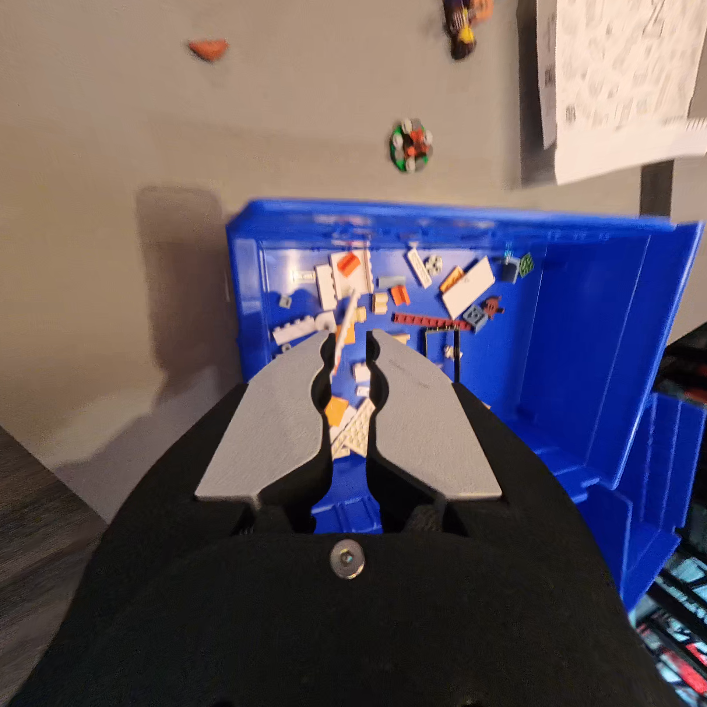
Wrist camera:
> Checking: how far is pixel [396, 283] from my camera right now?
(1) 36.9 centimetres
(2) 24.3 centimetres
2
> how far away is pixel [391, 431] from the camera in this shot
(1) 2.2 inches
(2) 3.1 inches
2
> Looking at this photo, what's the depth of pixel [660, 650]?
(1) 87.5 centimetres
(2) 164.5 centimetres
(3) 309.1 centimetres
3
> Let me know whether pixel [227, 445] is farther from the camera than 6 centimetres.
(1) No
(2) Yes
2
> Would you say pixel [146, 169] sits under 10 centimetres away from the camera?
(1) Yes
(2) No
2
